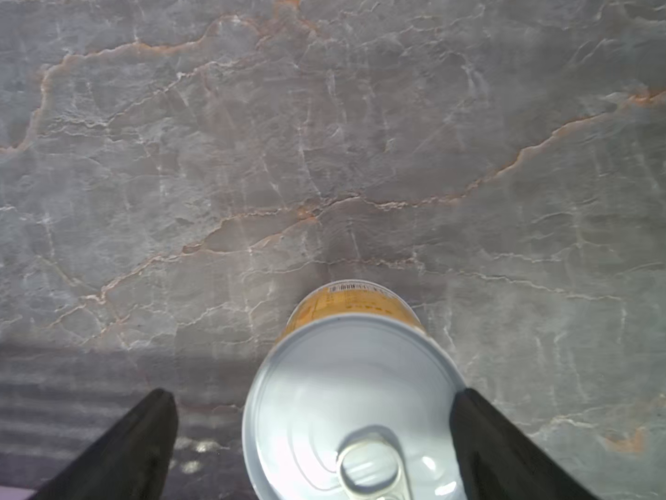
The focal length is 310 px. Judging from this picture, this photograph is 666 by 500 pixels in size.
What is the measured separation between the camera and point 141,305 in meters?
0.163

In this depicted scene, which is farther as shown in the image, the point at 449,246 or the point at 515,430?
the point at 449,246

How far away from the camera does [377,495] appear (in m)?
0.099

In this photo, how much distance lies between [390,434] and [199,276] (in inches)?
4.50

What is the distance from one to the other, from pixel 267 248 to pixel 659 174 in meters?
0.183

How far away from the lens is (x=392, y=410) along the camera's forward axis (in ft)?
0.318

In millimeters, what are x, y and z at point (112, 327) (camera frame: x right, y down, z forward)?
(-121, 39, 165)

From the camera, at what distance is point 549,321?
0.515ft

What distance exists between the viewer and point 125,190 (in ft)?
0.521

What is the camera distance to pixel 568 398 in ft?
0.523

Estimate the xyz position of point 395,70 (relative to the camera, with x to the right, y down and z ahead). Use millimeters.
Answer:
(30, -81, 150)

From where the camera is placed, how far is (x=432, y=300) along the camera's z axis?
15.8cm

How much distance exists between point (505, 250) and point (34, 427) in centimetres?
26.9

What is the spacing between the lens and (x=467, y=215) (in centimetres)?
15.4

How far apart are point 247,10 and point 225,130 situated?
0.187ft

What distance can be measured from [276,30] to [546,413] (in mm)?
217

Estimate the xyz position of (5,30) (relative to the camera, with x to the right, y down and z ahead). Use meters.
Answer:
(-0.183, -0.114, 0.155)

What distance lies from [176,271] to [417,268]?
0.124 metres

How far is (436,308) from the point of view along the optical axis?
15.8 cm

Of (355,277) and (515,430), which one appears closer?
(515,430)

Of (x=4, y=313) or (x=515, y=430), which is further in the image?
(x=4, y=313)
